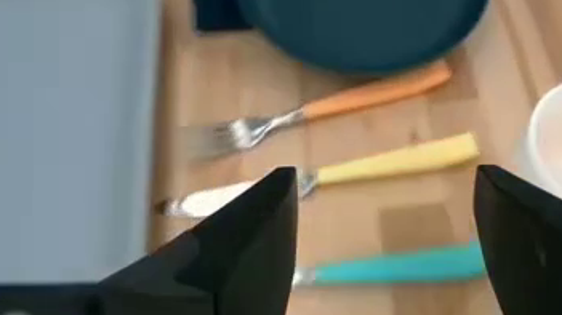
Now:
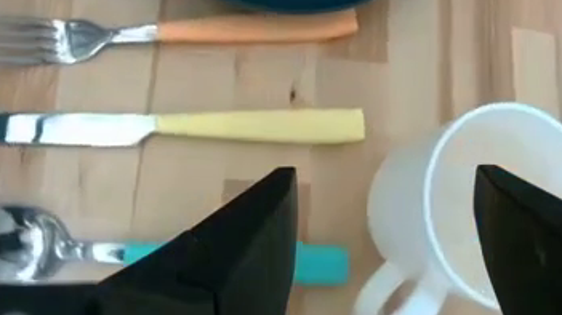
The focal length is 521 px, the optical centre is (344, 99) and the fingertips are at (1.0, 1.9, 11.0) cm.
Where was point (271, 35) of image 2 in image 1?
[386, 96]
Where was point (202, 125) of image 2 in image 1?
[350, 171]
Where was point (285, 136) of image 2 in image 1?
[417, 166]
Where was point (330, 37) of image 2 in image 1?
[431, 87]
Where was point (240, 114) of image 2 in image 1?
[378, 156]
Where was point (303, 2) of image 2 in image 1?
[401, 63]
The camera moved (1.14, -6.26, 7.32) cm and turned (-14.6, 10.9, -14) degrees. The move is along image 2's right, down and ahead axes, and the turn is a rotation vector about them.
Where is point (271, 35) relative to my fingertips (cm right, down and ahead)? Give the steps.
In image 1: (386, 96)
Lens distortion: small
Without the rotation = (386, 96) rotated by (14.6, -10.9, 14) degrees = (303, -41)
Shift in y = -41 - 35 = -76 px
Pixels from centre = -41 - 99 = -140 px
Depth = (focal length * move down - pixels from centre * move ahead) / shift = (521 * (-6.26) - (-140) * 7.32) / (-76) = (-3261.46 - (-1024.8)) / (-76) = -2236.66 / (-76) = 29.4 cm
Right of the camera = (x - centre x) * depth / focal length = (271 - 344) * 29.4 / 521 = -4.1 cm
Down from the camera = (y - centre y) * depth / focal length = (35 - 99) * 29.4 / 521 = -3.6 cm
Offset = (right, down, depth) - fingertips = (-4.1, -3.6, 29.4) - (1.0, 1.9, 11.0) = (-5.1, -5.5, 18.4) cm
Between the fingers? no
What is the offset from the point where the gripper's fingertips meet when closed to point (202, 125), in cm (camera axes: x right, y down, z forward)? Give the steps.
In image 1: (350, 171)
Lens distortion: small
Without the rotation = (350, 171) rotated by (14.6, -10.9, 14) degrees = (249, 25)
Shift in y = 25 - 125 = -100 px
Pixels from centre = 25 - 99 = -74 px
Depth = (focal length * move down - pixels from centre * move ahead) / shift = (521 * (-6.26) - (-74) * 7.32) / (-100) = (-3261.46 - (-541.68)) / (-100) = -2719.78 / (-100) = 27.2 cm
Right of the camera = (x - centre x) * depth / focal length = (202 - 344) * 27.2 / 521 = -7.4 cm
Down from the camera = (y - centre y) * depth / focal length = (125 - 99) * 27.2 / 521 = 1.4 cm
Offset = (right, down, depth) - fingertips = (-7.4, 1.4, 27.2) - (1.0, 1.9, 11.0) = (-8.4, -0.5, 16.2) cm
Between the fingers? no
